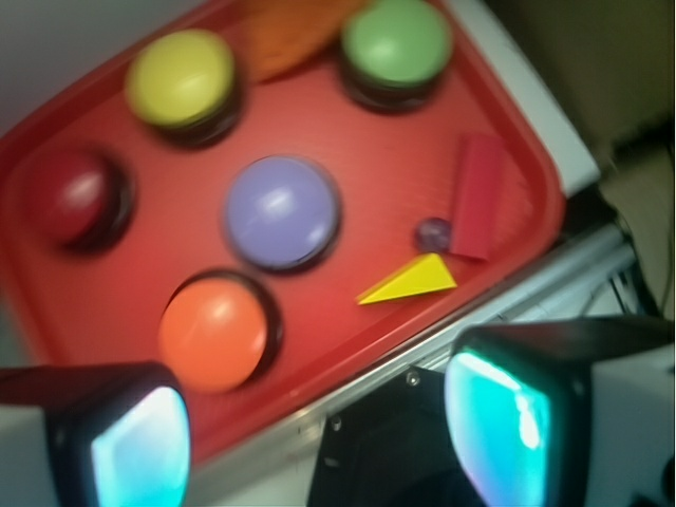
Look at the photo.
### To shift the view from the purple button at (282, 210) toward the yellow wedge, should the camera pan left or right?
right

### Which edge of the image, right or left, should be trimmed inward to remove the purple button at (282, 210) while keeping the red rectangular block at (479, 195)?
left

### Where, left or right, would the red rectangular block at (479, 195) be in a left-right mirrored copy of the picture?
left

